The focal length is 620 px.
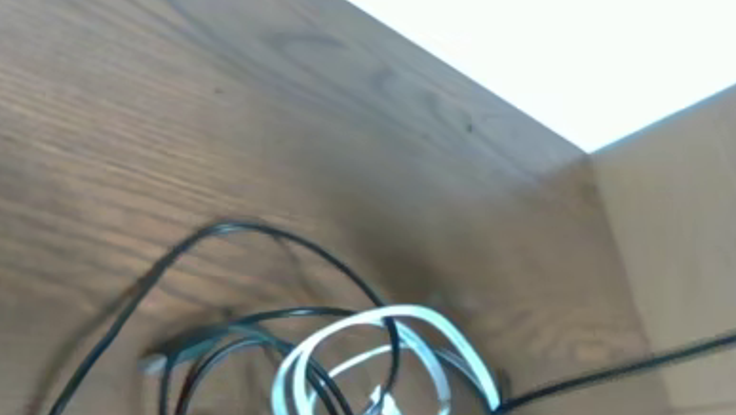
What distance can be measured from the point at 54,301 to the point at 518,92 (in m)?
0.70

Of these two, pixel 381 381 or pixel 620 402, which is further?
pixel 620 402

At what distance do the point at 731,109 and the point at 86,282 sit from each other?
91.3 cm

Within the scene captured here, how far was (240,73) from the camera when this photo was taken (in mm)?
464

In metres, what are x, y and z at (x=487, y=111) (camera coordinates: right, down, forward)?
(0.147, -0.119, 0.812)

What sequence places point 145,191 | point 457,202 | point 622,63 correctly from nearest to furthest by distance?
point 145,191 → point 457,202 → point 622,63

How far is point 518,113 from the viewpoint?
88.7cm

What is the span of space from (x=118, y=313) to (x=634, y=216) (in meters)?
0.86

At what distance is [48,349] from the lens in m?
0.27

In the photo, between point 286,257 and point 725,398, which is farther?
point 725,398

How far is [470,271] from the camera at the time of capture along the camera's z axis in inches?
24.21

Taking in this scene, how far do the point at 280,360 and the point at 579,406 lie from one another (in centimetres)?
42.7

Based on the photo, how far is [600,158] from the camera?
3.405ft

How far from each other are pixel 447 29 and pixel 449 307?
0.33 m

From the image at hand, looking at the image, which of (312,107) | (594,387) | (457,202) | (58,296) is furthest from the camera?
(594,387)

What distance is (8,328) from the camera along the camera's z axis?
0.860 ft

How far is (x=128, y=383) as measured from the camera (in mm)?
296

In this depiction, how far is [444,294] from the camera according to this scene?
0.56 metres

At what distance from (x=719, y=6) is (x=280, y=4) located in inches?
20.98

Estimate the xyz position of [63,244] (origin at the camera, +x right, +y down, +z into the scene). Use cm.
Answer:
(-15.6, 1.9, 30.0)

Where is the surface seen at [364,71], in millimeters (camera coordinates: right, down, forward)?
(-6, -129, 608)

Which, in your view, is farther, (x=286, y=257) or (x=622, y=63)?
(x=622, y=63)

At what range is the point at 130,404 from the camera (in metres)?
0.29
